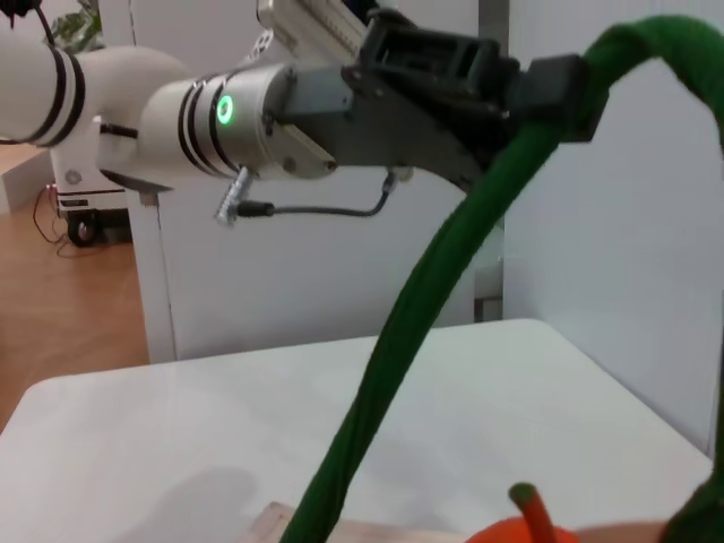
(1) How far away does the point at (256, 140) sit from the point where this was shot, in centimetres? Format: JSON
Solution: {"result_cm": 34.4}
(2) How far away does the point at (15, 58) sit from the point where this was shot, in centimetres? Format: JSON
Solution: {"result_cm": 38.2}
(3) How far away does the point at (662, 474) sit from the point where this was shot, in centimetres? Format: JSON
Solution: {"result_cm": 52.2}
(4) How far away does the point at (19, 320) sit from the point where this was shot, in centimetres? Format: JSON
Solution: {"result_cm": 271.8}
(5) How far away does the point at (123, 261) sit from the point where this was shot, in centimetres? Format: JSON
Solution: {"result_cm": 341.0}
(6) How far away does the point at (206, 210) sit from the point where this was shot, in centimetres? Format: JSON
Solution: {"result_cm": 76.4}
